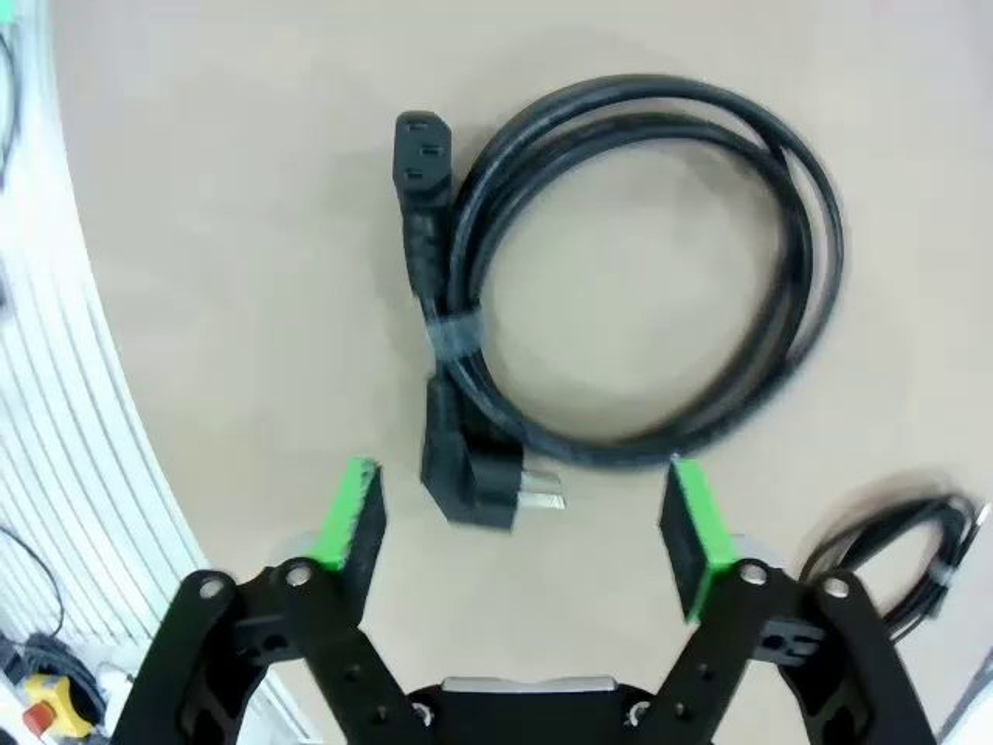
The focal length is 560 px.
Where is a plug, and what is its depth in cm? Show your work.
Pixel: (477, 480)
Edges: (439, 505), (500, 440)
Span in the image = sqrt((500 - 439)^2 + (505 - 440)^2) = 89 px
Actual span ≈ 3.3 cm
Distance from the camera = focal length * actual span / span in the image = 560 * 3.3 / 89 = 20.8 cm
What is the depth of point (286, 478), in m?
0.228
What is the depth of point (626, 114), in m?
0.166
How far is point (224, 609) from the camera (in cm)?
8.9
